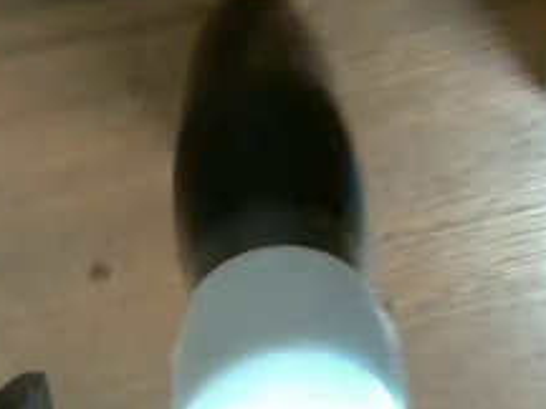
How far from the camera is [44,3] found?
0.19 m

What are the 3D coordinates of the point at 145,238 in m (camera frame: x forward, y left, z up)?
(0.220, 0.034, -0.009)

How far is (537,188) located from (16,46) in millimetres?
137

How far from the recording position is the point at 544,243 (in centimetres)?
22.6

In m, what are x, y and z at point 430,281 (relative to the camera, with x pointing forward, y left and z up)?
(0.231, -0.044, -0.021)

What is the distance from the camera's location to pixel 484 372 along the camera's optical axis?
9.76 inches

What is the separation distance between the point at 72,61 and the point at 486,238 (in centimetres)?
11.8

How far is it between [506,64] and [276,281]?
0.386 ft

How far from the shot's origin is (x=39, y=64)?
195 millimetres

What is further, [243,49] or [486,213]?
[486,213]

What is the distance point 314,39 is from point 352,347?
0.361 ft

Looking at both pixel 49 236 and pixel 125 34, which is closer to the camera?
pixel 125 34

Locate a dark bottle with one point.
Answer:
(269, 208)

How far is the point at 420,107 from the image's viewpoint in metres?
0.20

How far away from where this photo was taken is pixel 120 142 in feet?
0.68

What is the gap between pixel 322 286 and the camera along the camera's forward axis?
0.11 metres

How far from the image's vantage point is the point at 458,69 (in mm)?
200

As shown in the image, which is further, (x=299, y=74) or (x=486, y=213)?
(x=486, y=213)
